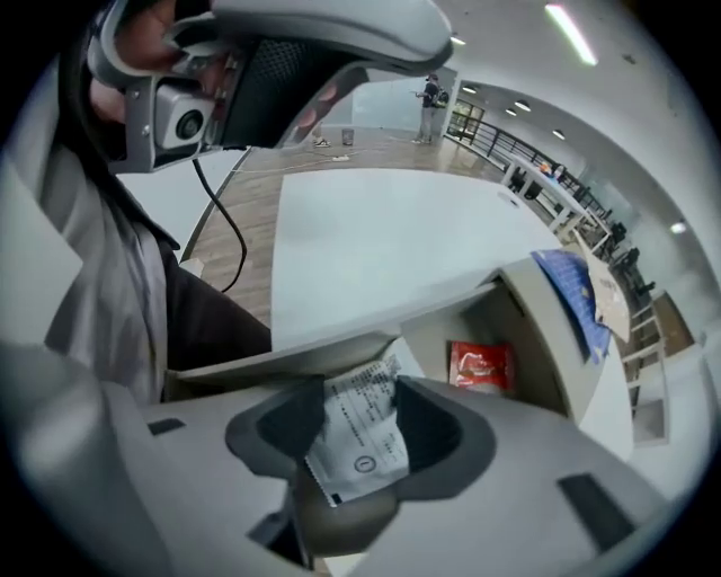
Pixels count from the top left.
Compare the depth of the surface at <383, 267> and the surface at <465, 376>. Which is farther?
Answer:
the surface at <383, 267>
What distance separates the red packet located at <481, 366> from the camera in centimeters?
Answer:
10.9 cm
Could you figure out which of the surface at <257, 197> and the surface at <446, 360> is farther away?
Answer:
the surface at <257, 197>
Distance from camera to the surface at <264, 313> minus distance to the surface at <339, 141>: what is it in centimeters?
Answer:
-171.0 cm
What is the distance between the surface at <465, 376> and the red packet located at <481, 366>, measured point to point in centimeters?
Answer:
1.5 cm
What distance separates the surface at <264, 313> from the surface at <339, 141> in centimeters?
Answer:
348.5 cm
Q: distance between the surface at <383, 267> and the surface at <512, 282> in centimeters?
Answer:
11.1 cm
